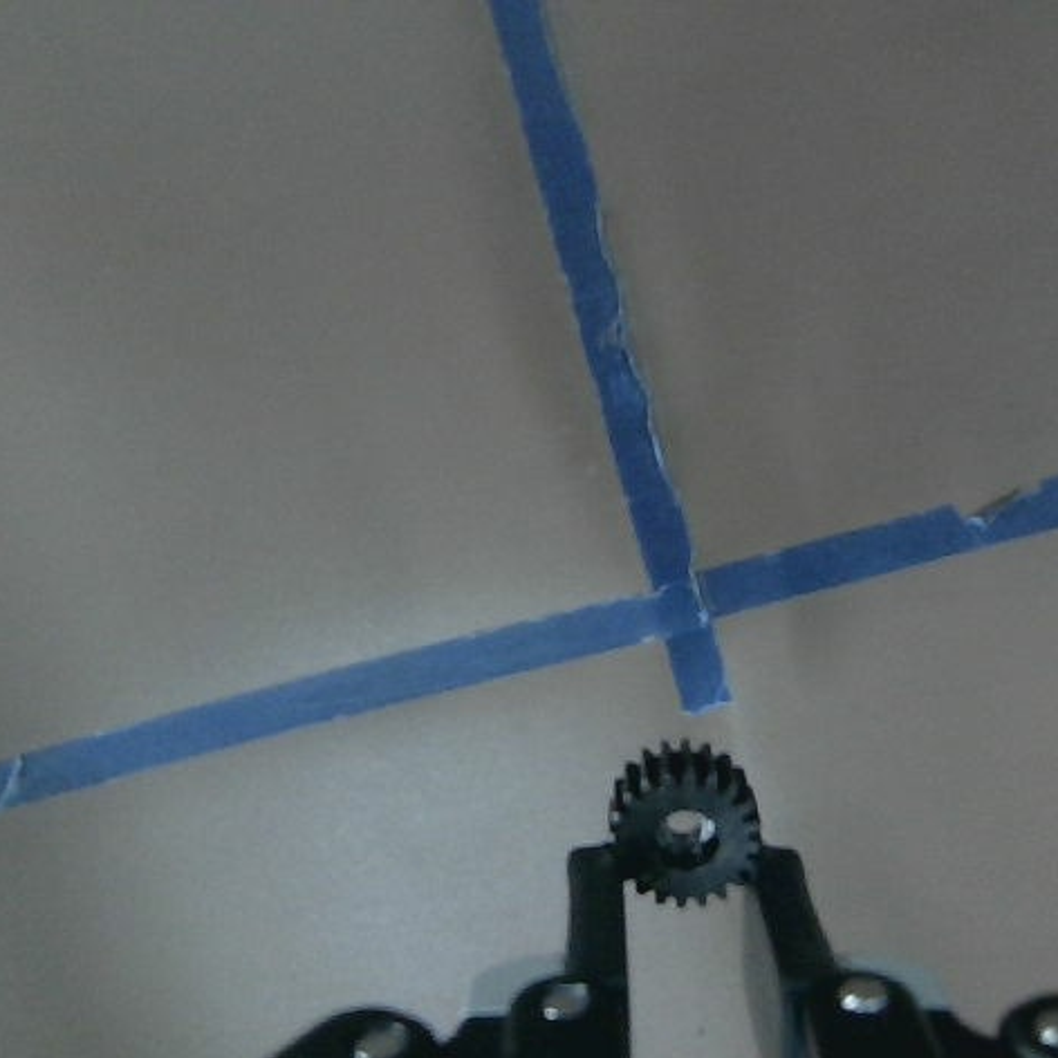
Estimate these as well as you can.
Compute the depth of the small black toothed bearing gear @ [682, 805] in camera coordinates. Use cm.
14.9 cm.

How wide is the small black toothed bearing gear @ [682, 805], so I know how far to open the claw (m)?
0.021 m.

